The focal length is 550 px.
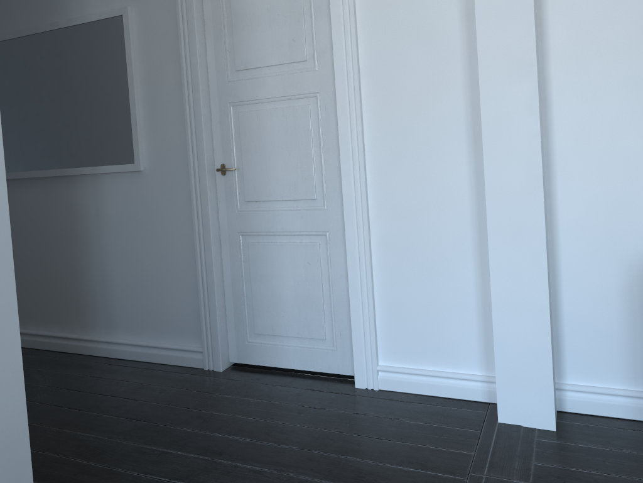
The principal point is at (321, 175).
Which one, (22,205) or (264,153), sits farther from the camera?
(22,205)

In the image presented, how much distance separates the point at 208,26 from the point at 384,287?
5.61 feet

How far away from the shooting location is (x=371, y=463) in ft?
6.85

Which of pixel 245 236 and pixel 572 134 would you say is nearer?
pixel 572 134

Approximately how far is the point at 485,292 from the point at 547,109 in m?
0.85

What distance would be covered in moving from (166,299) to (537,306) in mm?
2066

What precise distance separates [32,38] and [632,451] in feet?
12.6

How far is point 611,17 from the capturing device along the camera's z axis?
2.23 metres

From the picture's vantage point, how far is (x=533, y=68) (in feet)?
7.14

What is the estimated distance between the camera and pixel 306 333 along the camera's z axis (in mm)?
2949

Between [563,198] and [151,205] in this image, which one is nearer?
[563,198]

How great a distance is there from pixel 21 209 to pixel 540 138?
10.8ft

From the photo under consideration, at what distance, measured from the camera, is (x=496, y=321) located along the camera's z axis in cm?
230

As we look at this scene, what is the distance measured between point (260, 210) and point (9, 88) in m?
2.00

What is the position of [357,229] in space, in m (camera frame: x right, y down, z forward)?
(0.18, 0.26, 2.71)

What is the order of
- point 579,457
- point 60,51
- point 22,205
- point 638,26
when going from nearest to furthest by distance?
1. point 579,457
2. point 638,26
3. point 60,51
4. point 22,205

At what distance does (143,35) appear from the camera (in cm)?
320

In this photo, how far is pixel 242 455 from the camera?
2.20 meters

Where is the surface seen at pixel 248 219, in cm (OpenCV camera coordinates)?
(-40, 24, 305)

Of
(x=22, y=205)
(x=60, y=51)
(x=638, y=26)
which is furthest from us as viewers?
(x=22, y=205)

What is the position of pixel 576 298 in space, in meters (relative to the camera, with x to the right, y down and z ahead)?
(1.08, 0.52, 2.35)

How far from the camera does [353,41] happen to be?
8.70ft

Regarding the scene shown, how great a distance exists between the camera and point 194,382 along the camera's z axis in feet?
9.75
